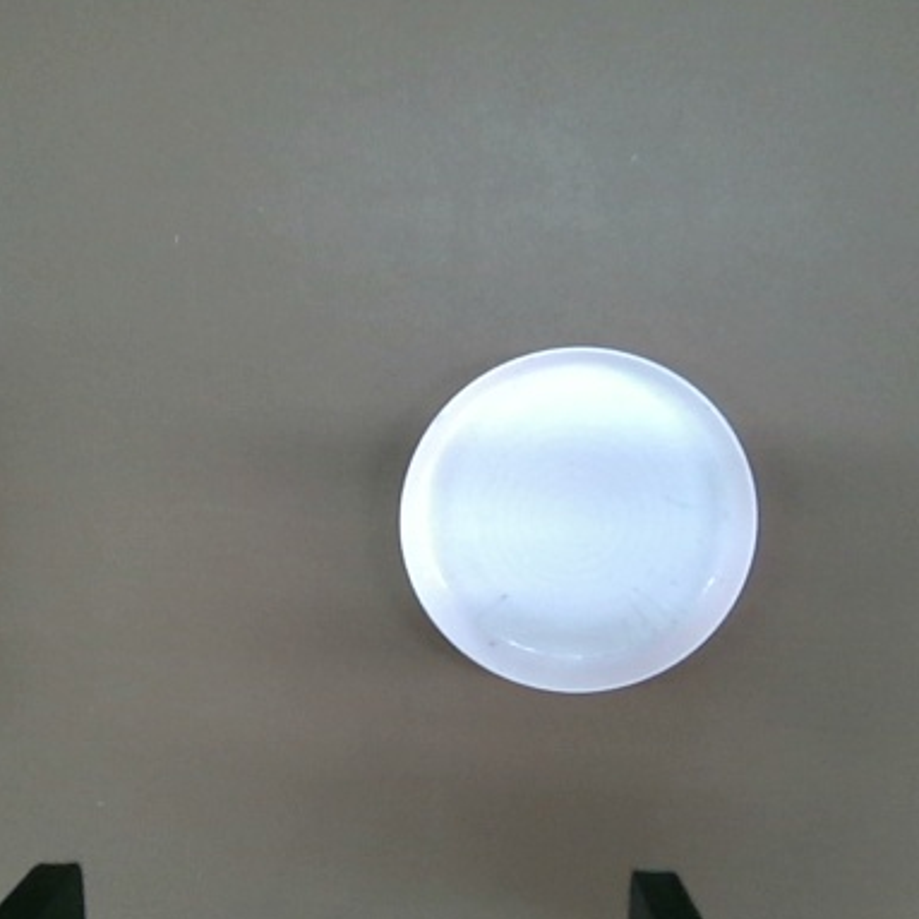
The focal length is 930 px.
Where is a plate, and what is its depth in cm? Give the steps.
Position in the image: (577, 507)
Edges: (401, 520), (757, 520)
Apparent size = 757 − 401 = 356 px
Actual size ≈ 18.5 cm
Depth = focal length × actual size ÷ apparent size = 930 × 18.5 ÷ 356 = 48.3 cm
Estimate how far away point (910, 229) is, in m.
0.447
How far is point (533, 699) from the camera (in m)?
0.533
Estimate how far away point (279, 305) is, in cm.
49.9
